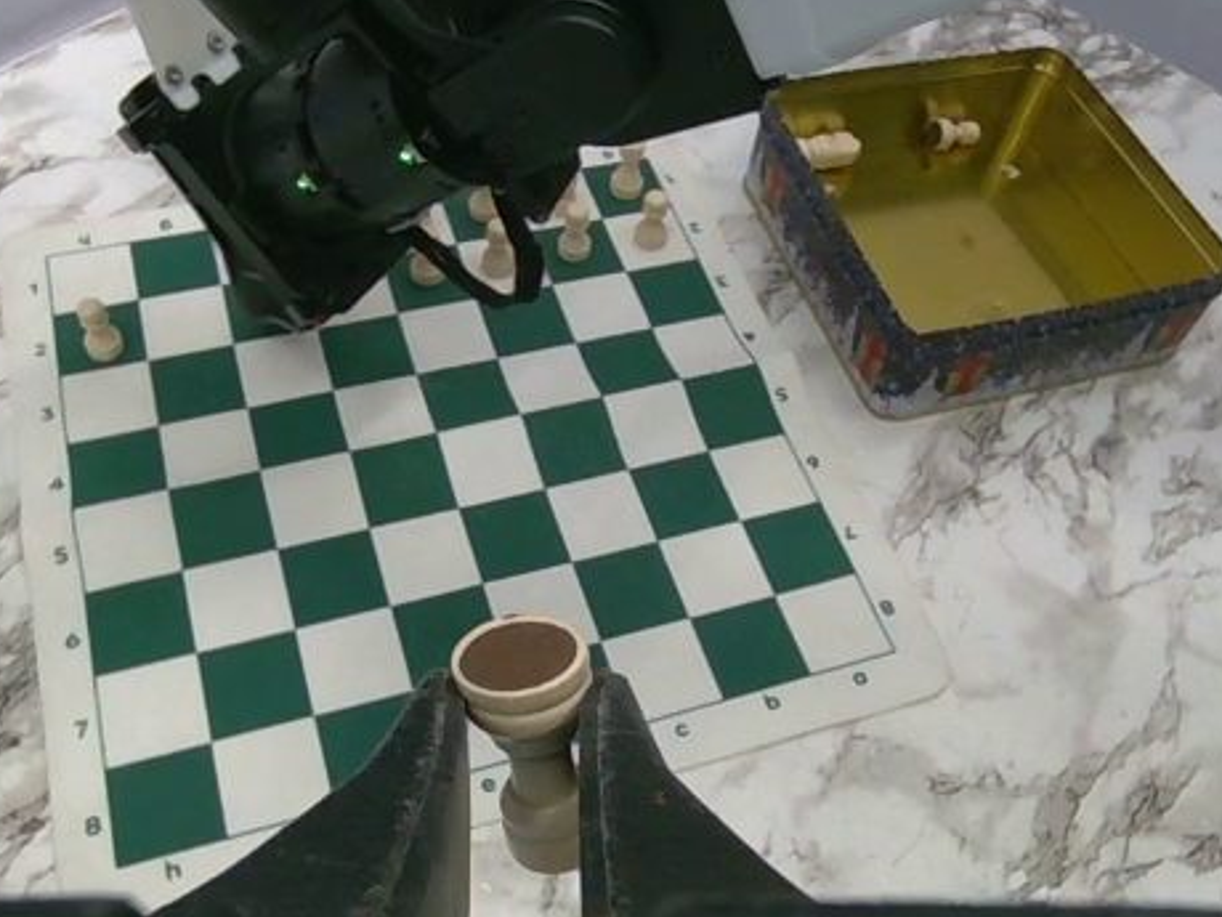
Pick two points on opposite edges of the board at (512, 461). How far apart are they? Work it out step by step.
Actual size ≈ 32.9 cm
Edge pixels: (34, 586), (798, 387)
Size in pixels = √((798 − 34)² + (586 − 387)²) = 789 px
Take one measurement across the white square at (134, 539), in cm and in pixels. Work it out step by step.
Actual size ≈ 3.7 cm
Edge pixels: (77, 550), (174, 532)
Size in pixels = √((174 − 77)² + (550 − 532)²) = 99 px
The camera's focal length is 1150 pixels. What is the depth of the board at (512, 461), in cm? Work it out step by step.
Depth = focal length × actual size / size in pixels = 1150 × 32.9 / 789 = 48.0 cm
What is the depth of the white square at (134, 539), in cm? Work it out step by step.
Depth = focal length × actual size / size in pixels = 1150 × 3.7 / 99 = 43.0 cm
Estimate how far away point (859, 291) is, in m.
0.499
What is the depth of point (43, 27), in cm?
61.3
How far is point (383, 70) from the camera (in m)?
0.309
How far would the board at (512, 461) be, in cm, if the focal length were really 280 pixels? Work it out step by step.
Depth = focal length × actual size / size in pixels = 280 × 32.9 / 789 = 11.7 cm
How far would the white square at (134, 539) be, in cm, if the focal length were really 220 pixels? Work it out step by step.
Depth = focal length × actual size / size in pixels = 220 × 3.7 / 99 = 8.2 cm
